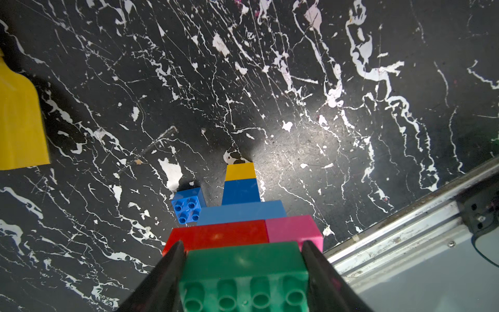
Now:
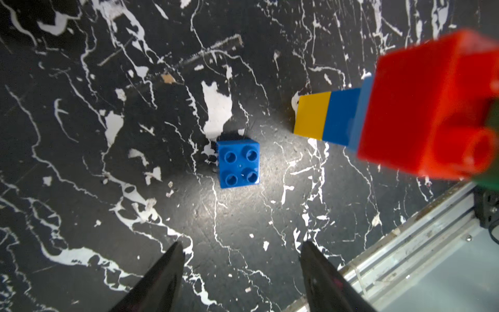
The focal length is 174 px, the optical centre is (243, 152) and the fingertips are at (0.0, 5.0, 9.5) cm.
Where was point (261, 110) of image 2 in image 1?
[201, 168]
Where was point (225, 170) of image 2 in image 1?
[178, 213]
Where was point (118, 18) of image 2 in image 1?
[103, 137]
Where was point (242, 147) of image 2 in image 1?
[186, 200]
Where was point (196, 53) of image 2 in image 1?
[150, 144]
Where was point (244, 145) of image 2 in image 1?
[187, 198]
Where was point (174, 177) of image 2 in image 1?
[157, 214]
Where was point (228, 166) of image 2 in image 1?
[178, 212]
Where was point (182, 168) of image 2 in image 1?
[160, 209]
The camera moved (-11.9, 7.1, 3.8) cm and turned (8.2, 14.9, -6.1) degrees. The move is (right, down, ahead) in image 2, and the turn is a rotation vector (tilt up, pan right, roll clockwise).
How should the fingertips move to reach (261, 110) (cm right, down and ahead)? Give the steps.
Same point in image 1: (201, 168)
Lens distortion: small
With the camera's turn undone = (201, 168) rotated by (-8.2, -14.9, 6.1) degrees = (144, 189)
Parallax in x = 144 - 261 = -117 px
Pixels from centre = 144 - 243 = -99 px
Depth = (focal length * move right - pixels from centre * move ahead) / parallax = (174 * (-11.9) - (-99) * 3.8) / (-117) = (-2070.6 - (-376.2)) / (-117) = -1694.4 / (-117) = 14.5 cm
Right of the camera: about 1.4 cm
Down from the camera: about -3.3 cm
Offset = (right, down, depth) - fingertips = (1.4, -3.3, 14.5) - (0.0, 5.0, 9.5) = (1.4, -8.3, 5.0) cm
Would the fingertips close on that exact spot? no
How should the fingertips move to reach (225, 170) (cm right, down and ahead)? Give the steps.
Same point in image 1: (178, 213)
Lens distortion: small
With the camera's turn undone = (178, 213) rotated by (-8.2, -14.9, 6.1) degrees = (103, 244)
Parallax in x = 103 - 225 = -122 px
Pixels from centre = 103 - 243 = -140 px
Depth = (focal length * move right - pixels from centre * move ahead) / parallax = (174 * (-11.9) - (-140) * 3.8) / (-122) = (-2070.6 - (-532)) / (-122) = -1538.6 / (-122) = 12.6 cm
Right of the camera = (x - centre x) * depth / focal length = (225 - 243) * 12.6 / 174 = -1.3 cm
Down from the camera = (y - centre y) * depth / focal length = (170 - 152) * 12.6 / 174 = 1.3 cm
Offset = (right, down, depth) - fingertips = (-1.3, 1.3, 12.6) - (0.0, 5.0, 9.5) = (-1.3, -3.7, 3.1) cm
Would the fingertips close on that exact spot? no
